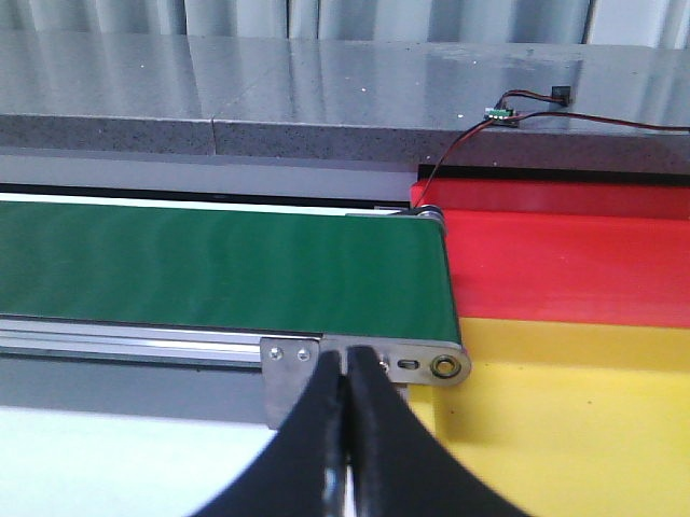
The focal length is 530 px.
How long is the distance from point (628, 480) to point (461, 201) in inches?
13.50

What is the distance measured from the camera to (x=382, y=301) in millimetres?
320

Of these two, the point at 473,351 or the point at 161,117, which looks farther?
the point at 161,117

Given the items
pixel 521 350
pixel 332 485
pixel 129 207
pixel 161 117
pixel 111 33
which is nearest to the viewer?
pixel 332 485

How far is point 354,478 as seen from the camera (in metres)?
0.10

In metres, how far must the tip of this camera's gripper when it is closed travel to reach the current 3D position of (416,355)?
0.18

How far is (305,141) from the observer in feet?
1.84

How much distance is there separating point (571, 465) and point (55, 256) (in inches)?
13.74

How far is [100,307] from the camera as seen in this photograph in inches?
12.33

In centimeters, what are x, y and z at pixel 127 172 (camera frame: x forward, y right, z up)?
(62.2, -24.9, 8.5)

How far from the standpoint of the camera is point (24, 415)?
1.091 ft

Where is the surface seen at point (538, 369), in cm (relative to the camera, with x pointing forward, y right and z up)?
(36.3, 13.4, -8.4)

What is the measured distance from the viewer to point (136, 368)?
1.212ft

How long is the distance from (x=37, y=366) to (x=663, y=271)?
20.15 inches

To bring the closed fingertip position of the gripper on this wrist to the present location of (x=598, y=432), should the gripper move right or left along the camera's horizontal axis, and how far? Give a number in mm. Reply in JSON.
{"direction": "right", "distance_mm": 149}

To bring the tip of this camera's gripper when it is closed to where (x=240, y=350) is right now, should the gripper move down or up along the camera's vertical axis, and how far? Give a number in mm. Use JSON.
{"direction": "down", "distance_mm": 27}

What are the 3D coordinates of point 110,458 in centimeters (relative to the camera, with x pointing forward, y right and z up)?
(30.5, -13.2, -12.1)

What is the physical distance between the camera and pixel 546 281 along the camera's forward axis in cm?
46.1

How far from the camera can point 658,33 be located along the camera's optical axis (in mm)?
1065

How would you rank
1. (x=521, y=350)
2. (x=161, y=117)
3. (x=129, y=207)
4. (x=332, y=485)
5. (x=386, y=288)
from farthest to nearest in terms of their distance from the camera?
(x=161, y=117)
(x=129, y=207)
(x=521, y=350)
(x=386, y=288)
(x=332, y=485)

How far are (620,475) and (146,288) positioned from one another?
294 millimetres

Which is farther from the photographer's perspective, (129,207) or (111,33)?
(111,33)

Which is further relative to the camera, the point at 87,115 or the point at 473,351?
the point at 87,115

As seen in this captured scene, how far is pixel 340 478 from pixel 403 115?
545 millimetres

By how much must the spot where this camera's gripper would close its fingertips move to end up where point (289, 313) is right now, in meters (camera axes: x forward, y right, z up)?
(0.192, -0.033, -0.008)

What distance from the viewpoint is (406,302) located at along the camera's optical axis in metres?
0.32

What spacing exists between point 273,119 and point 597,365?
0.39 metres
